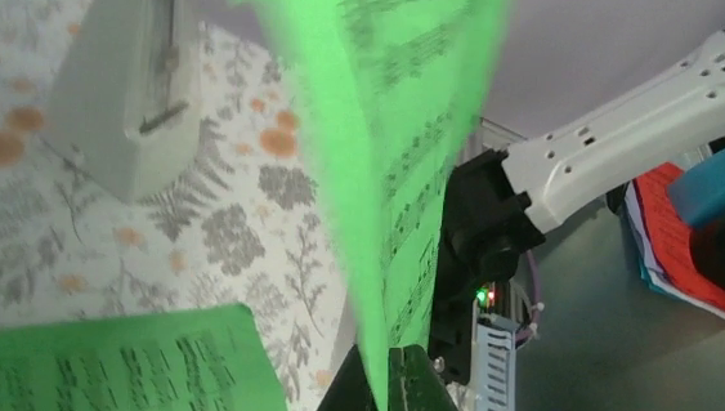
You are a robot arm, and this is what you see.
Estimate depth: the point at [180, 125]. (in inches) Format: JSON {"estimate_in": 18.8}
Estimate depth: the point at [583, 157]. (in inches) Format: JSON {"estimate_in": 16.0}
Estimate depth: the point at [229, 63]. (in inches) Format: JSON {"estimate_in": 25.2}
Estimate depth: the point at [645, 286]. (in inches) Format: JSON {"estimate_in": 26.8}
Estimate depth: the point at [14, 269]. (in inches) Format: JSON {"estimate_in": 16.0}
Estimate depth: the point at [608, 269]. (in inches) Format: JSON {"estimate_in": 26.5}
